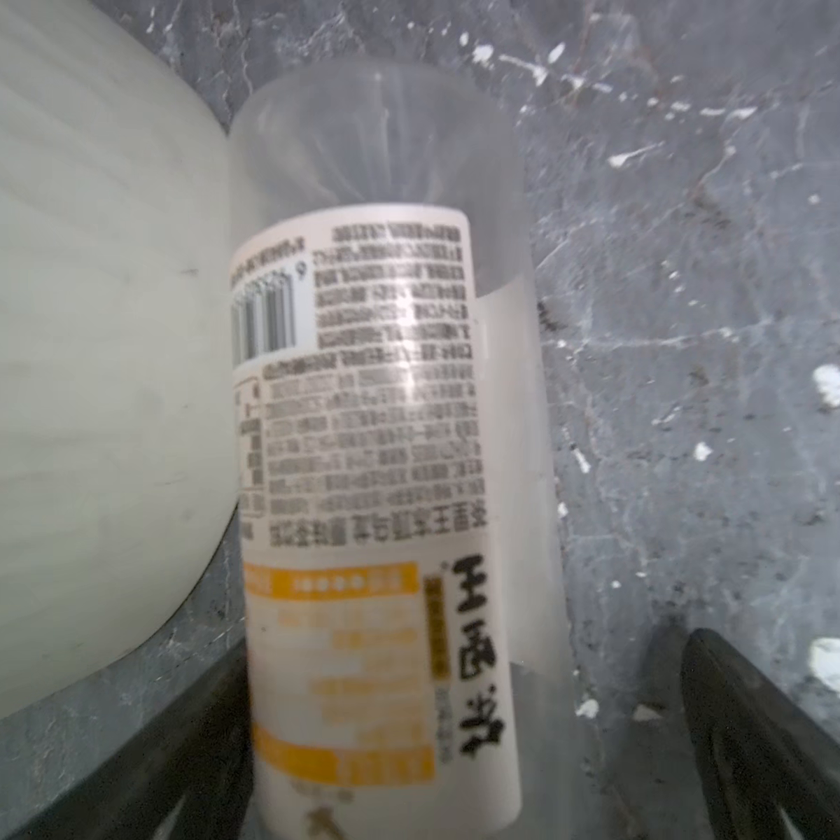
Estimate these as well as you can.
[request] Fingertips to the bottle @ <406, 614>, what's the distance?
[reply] 40 millimetres
